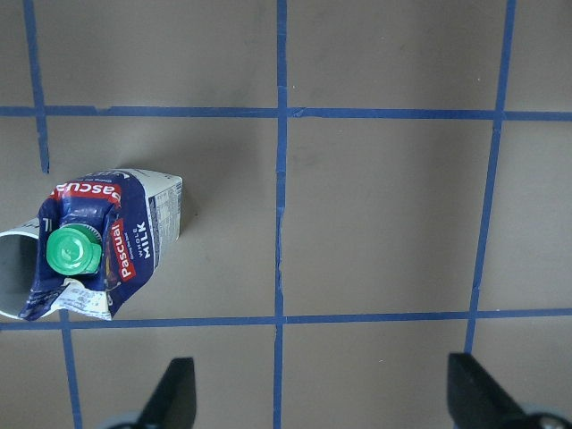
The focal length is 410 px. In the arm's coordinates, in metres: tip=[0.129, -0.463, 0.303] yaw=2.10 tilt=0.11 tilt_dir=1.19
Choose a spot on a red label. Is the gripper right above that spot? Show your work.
Red label: pixel (128, 273)
Spot straight below the gripper: (280, 217)
Gap right in the image ≈ -0.120 m
Gap up in the image ≈ -0.010 m
Image right, in the arm's axes = (cos(yaw), sin(yaw)) = (cos(2.10), sin(2.10)) = (-0.505, 0.863)
Image up, in the arm's axes = (-sin(yaw), cos(yaw)) = (-0.863, -0.505)
Move = gap right × image right + gap up × image up = -0.120 × (-0.505, 0.863) + (-0.010) × (-0.863, -0.505) = (0.069, -0.099) m
Goal = tip + move = (0.129, -0.463) + (0.069, -0.099) = (0.198, -0.562) m
Distance to move = √(0.069² + (-0.099)²) = 0.121 m
Lined up (within 0.02 m)? 0.121 ≥ 0.02, so no
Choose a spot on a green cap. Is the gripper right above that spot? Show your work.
Green cap: pixel (74, 248)
Spot straight below the gripper: (280, 217)
Gap right in the image ≈ -0.139 m
Gap up in the image ≈ 0.021 m, after correcting for the viewing angle (in raw pixels, the point is below the landing spot)
Image right, in the arm's axes = (cos(yaw), sin(yaw)) = (cos(2.10), sin(2.10)) = (-0.505, 0.863)
Image up, in the arm's axes = (-sin(yaw), cos(yaw)) = (-0.863, -0.505)
Move = gap right × image right + gap up × image up = -0.139 × (-0.505, 0.863) + 0.021 × (-0.863, -0.505) = (0.052, -0.131) m
Goal = tip + move = (0.129, -0.463) + (0.052, -0.131) = (0.181, -0.594) m
Distance to move = √(0.052² + (-0.131)²) = 0.141 m
Lined up (within 0.02 m)? 0.141 ≥ 0.02, so no
